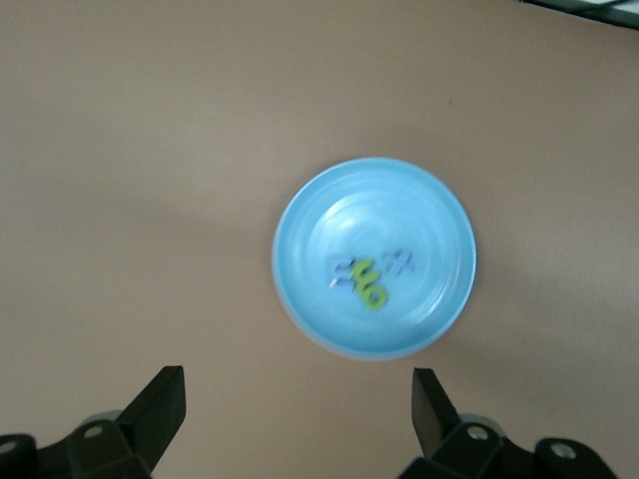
In this image, how far are the gripper's fingertips from the blue plate at pixel [419, 210] in centimeters?
26.8
